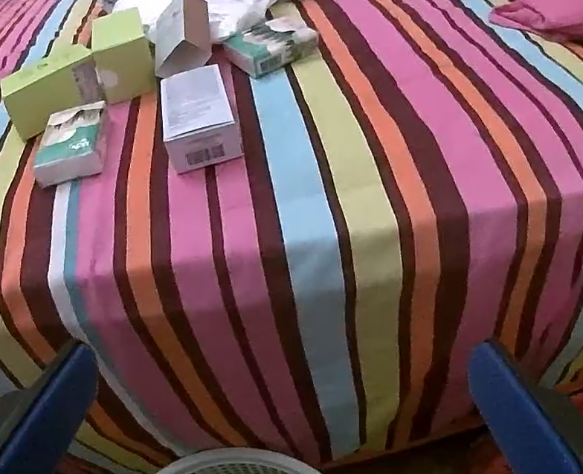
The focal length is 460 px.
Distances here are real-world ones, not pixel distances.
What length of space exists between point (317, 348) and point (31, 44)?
0.54 metres

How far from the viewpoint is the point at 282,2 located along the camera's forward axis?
481mm

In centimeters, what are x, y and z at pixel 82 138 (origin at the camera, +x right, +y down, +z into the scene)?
(-15.1, -7.0, 30.1)

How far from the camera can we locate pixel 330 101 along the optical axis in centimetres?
34.0

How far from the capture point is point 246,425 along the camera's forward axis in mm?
372

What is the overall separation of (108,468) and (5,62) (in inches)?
20.69

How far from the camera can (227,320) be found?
0.929 feet

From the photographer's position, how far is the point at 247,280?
272mm

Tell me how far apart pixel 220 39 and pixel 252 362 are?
0.28 metres

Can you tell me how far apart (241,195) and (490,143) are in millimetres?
178

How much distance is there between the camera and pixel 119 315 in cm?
27.5

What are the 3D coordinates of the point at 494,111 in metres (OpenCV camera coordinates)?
(0.157, -0.095, 0.318)

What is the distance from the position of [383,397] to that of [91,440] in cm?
27.3

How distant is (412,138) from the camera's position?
1.000ft

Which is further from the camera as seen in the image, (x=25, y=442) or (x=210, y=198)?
(x=210, y=198)

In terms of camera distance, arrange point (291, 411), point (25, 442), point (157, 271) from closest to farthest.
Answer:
1. point (25, 442)
2. point (157, 271)
3. point (291, 411)

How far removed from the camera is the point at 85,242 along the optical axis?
0.28 m

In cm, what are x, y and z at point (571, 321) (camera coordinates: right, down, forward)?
(25.1, 7.9, 35.0)

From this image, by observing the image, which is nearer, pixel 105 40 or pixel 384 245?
pixel 384 245

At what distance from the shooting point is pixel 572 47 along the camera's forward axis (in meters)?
0.39

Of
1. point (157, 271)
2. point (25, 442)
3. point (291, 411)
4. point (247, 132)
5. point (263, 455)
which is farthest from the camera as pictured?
point (263, 455)

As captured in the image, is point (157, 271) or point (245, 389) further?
point (245, 389)

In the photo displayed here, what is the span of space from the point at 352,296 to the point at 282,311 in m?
0.04
